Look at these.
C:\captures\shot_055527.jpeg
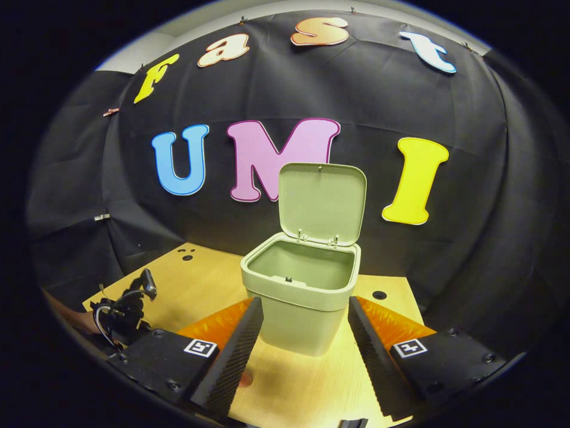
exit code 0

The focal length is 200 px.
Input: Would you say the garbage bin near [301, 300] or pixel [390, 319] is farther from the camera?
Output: the garbage bin near [301, 300]
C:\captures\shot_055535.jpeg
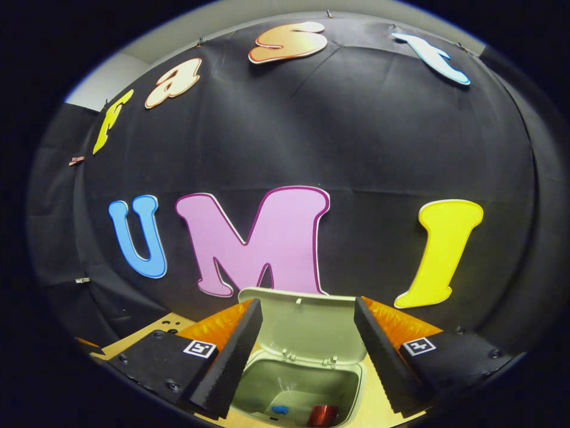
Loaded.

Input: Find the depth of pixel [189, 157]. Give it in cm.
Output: 37.2 cm
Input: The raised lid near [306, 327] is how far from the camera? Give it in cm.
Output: 20.6 cm
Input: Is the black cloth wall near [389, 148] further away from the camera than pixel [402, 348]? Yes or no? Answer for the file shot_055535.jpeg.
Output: yes
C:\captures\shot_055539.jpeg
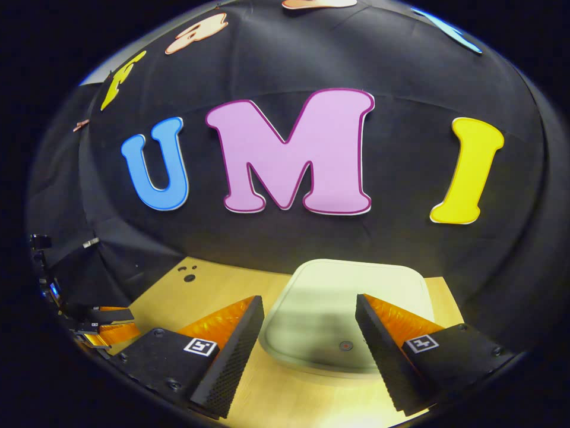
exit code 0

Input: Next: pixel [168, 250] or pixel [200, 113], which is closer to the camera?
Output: pixel [200, 113]
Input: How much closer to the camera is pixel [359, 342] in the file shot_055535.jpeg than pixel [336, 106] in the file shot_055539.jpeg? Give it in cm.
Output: 10.1 cm
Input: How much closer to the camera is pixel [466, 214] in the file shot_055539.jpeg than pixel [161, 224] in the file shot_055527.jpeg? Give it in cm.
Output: 55.7 cm
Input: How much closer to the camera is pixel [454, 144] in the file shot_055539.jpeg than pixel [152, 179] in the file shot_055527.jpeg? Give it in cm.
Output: 46.2 cm
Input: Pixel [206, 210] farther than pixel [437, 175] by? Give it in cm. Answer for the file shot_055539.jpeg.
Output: 21.4 cm
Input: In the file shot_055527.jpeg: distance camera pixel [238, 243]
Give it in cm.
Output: 76.8 cm
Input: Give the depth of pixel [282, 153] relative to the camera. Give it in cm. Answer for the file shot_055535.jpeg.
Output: 32.0 cm
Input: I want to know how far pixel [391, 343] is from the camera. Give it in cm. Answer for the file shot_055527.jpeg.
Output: 6.5 cm
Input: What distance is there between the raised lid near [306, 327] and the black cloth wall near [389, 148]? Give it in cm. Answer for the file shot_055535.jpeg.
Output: 32.9 cm
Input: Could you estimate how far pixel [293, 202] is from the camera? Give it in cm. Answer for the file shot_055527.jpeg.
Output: 42.8 cm
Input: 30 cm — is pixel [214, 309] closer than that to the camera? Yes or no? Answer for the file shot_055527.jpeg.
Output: no
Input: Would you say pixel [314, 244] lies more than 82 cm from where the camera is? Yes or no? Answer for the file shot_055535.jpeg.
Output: no
